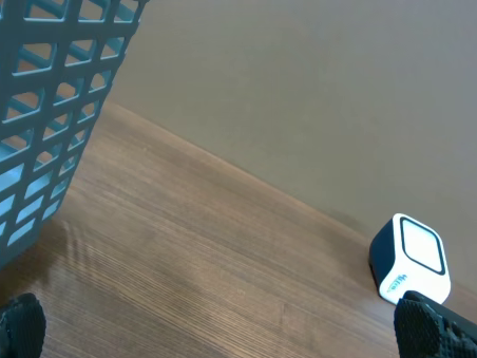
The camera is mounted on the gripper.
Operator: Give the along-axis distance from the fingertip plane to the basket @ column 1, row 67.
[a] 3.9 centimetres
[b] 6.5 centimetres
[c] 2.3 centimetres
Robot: b
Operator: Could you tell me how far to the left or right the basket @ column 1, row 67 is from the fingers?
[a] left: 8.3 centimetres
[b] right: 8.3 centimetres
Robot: a
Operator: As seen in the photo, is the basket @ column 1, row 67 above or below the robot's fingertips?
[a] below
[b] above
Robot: b
